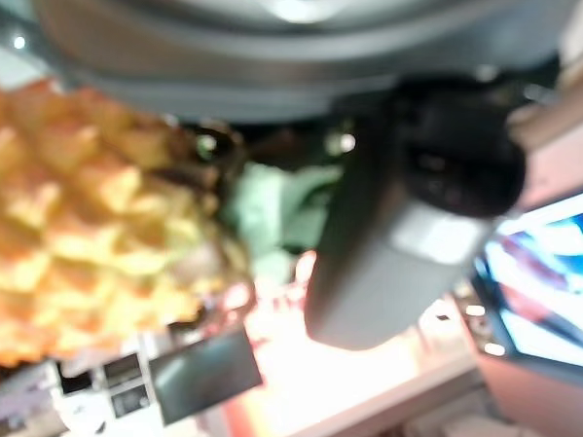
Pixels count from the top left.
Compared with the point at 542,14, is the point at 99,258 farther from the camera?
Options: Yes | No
Yes

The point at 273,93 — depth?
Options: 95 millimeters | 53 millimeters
53 millimeters

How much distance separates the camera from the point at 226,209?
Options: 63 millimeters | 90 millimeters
90 millimeters

